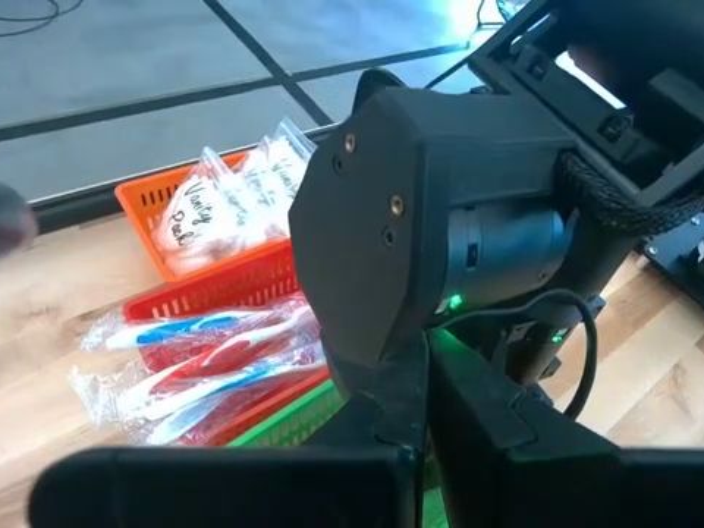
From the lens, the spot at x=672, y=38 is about 12.1 cm away.
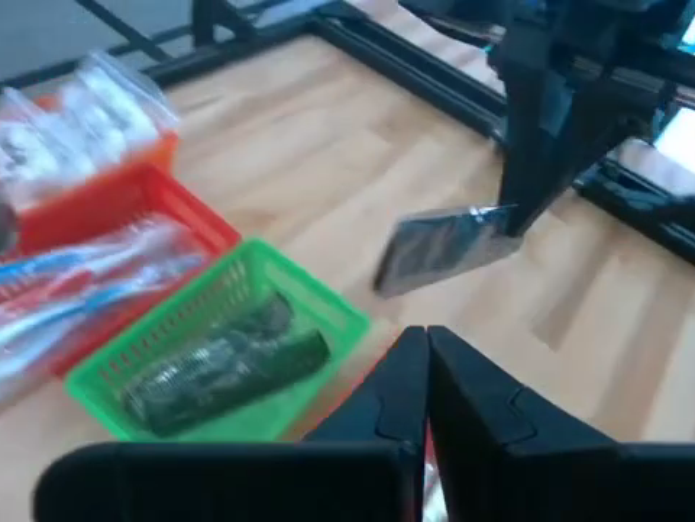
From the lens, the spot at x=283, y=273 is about 35.6 cm away.
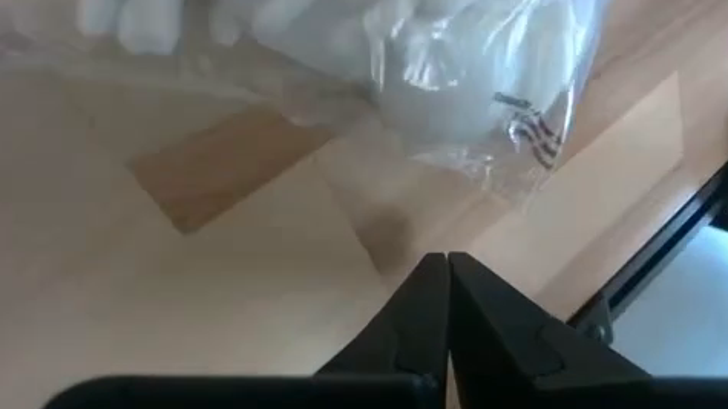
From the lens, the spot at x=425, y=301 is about 7.9 cm away.
